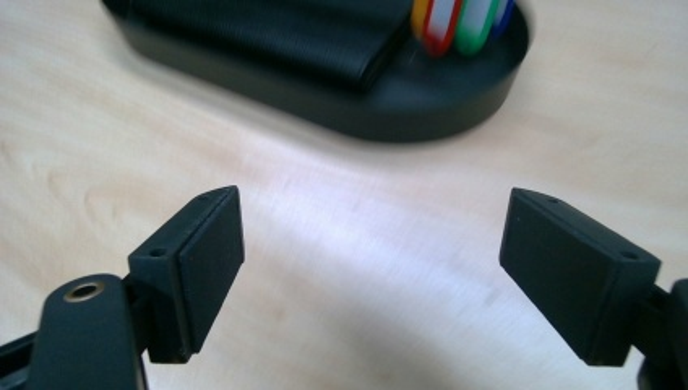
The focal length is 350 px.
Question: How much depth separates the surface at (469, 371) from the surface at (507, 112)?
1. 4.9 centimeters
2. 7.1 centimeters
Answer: 2

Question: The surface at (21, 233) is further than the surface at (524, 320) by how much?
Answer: 3.0 centimeters.

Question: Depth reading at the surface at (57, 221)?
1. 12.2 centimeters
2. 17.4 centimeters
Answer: 2

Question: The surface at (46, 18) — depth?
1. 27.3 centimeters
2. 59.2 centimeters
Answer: 1

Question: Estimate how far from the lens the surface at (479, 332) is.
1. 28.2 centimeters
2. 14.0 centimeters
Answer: 2

